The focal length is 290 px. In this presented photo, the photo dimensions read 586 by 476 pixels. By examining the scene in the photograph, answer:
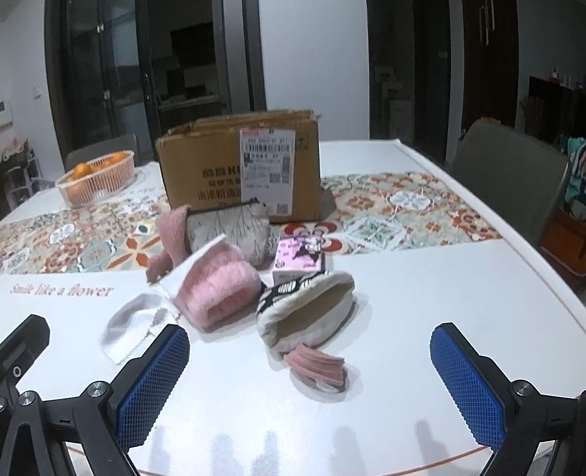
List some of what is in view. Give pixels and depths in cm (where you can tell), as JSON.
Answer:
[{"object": "beige zip pouch", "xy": [233, 230]}, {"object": "fluffy pink slipper", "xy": [219, 287], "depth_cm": 26.3}, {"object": "small pink cartoon-printed packet", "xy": [299, 254], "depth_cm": 32.6}, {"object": "black-and-white patterned pouch", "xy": [309, 311], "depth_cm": 25.0}, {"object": "small folded pink cloth", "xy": [316, 363], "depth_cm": 19.9}, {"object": "open cardboard box", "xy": [234, 161], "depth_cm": 39.1}]

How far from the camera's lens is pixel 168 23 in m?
2.781

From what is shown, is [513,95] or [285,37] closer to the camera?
[285,37]

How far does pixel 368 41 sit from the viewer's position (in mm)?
1333

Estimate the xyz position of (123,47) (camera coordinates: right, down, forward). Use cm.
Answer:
(-111.9, -122.8, 138.0)

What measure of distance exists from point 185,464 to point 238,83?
183.7 cm

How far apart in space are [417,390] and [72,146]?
241.3cm

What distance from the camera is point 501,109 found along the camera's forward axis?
210.1cm

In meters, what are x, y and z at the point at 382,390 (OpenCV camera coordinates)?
(0.070, 0.122, 0.205)

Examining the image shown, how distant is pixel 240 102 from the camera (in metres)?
1.668

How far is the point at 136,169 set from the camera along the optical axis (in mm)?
851

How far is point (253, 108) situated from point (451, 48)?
2.113 meters

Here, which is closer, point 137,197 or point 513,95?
point 137,197

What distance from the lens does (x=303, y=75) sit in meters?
1.448

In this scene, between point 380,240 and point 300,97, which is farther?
point 300,97

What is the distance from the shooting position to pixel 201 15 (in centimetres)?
276.2

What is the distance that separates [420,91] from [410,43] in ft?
2.199

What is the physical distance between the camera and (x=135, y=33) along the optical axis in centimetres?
133.9
